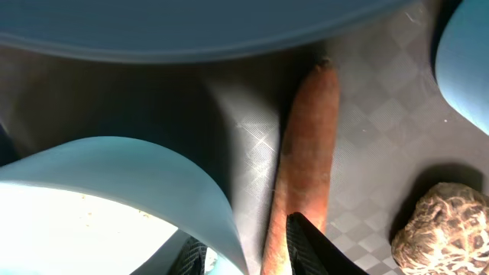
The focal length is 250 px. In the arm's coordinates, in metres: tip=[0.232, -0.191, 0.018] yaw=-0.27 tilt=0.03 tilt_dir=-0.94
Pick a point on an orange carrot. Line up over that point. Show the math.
Orange carrot: pixel (301, 195)
Where the gripper would land: (243, 183)
Error right in the image: about 0.023 m
Error up in the image: about 0.006 m, ignoring height (the point only appears below the landing spot because of the viewpoint)
Image right, in the arm's axes = (cos(yaw), sin(yaw)) = (cos(-0.27), sin(-0.27)) = (0.964, -0.267)
Image up, in the arm's axes = (-sin(yaw), cos(yaw)) = (0.267, 0.964)
Move = error right * image right + error up * image up = 0.023 * (0.964, -0.267) + 0.006 * (0.267, 0.964) = (0.024, 0.000) m
Goal = tip + move = (0.232, -0.191) + (0.024, 0.000) = (0.256, -0.191) m
Length of the move = sqrt(0.024^2 + 0.000^2) = 0.024 m
Lined up before the move (within 0.02 m)? 0.024 >= 0.02, so no
